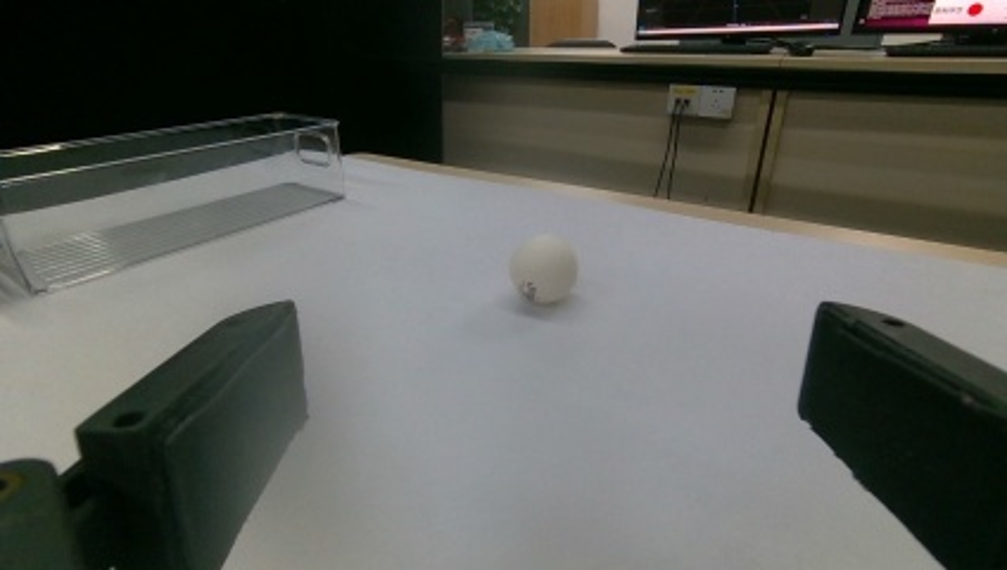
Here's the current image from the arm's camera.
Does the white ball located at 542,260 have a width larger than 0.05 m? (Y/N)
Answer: N
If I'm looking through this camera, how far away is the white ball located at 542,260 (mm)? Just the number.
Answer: 286
